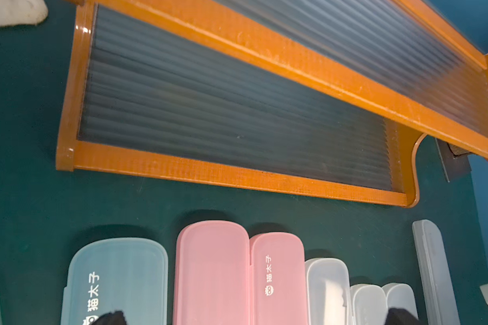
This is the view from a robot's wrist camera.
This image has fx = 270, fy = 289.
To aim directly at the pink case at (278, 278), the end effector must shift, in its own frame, down.
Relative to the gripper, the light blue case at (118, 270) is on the left.
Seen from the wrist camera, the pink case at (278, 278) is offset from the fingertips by 0.024 m right.
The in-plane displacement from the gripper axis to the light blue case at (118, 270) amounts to 0.109 m left and 0.079 m down.
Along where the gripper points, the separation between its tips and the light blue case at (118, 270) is 0.091 m.
